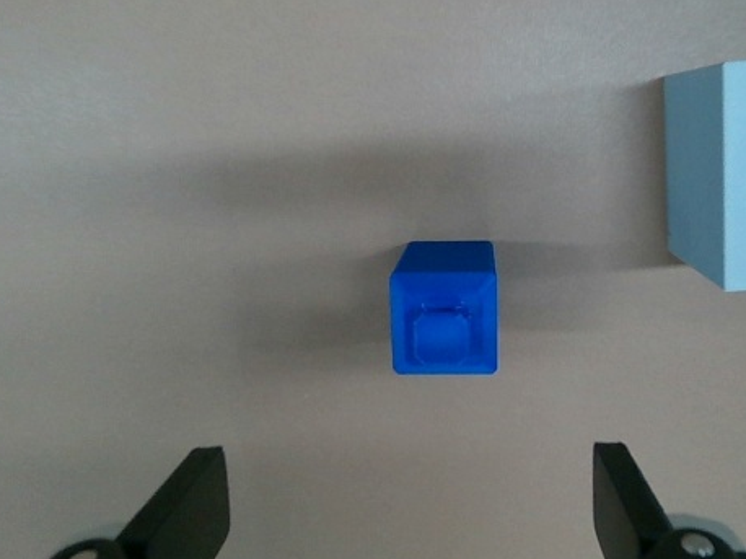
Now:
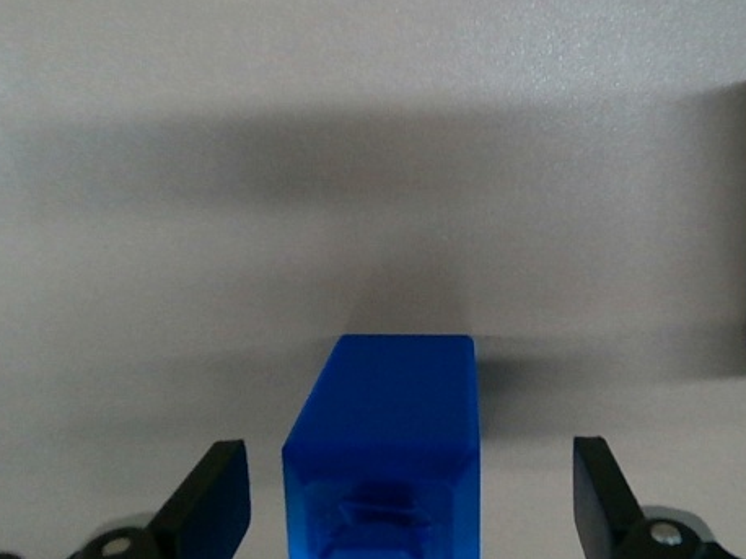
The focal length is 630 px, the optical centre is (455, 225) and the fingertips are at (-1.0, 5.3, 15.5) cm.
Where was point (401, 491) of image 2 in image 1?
[455, 297]
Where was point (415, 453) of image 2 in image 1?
[463, 277]
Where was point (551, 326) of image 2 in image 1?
[541, 233]
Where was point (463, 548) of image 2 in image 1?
[488, 331]
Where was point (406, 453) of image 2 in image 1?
[458, 277]
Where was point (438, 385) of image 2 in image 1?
[473, 256]
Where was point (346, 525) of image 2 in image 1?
[427, 314]
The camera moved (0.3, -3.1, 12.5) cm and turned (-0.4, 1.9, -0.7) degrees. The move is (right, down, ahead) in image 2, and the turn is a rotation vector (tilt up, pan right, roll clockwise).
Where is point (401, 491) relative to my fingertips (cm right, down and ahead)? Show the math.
Same point in image 1: (455, 297)
Lens distortion: small
Corrected for the turn = (455, 297) rotated by (0.4, -1.9, 0.7) degrees = (433, 292)
Disparity in y = 292 - 491 = -199 px
Pixels from centre = 292 - 225 = 67 px
Depth = (focal length * move down - pixels from centre * move ahead) / disparity = (630 * (-3.1) - 67 * 12.5) / (-199) = (-1953 - 837.5) / (-199) = -2790.5 / (-199) = 14.0 cm
Right of the camera = (x - centre x) * depth / focal length = (401 - 455) * 14.0 / 630 = -1.2 cm
Down from the camera = (y - centre y) * depth / focal length = (491 - 225) * 14.0 / 630 = 5.9 cm
From the fingertips = (right, down, depth) - fingertips = (-1.2, 5.9, 14.0) - (-1.0, 5.3, 15.5) = (-0.2, 0.6, -1.5) cm
If I closed now, would that point be between the fingertips? yes
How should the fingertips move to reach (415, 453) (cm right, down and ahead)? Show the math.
Same point in image 1: (463, 277)
Lens distortion: small
Corrected for the turn = (463, 277) rotated by (0.4, -1.9, 0.7) degrees = (441, 273)
Disparity in y = 273 - 453 = -180 px
Pixels from centre = 273 - 225 = 48 px
Depth = (focal length * move down - pixels from centre * move ahead) / disparity = (630 * (-3.1) - 48 * 12.5) / (-180) = (-1953 - 600) / (-180) = -2553 / (-180) = 14.2 cm
Right of the camera = (x - centre x) * depth / focal length = (415 - 455) * 14.2 / 630 = -0.9 cm
Down from the camera = (y - centre y) * depth / focal length = (453 - 225) * 14.2 / 630 = 5.1 cm
From the fingertips = (right, down, depth) - fingertips = (-0.9, 5.1, 14.2) - (-1.0, 5.3, 15.5) = (0.1, -0.2, -1.3) cm
If I closed now, would that point be between the fingertips? yes
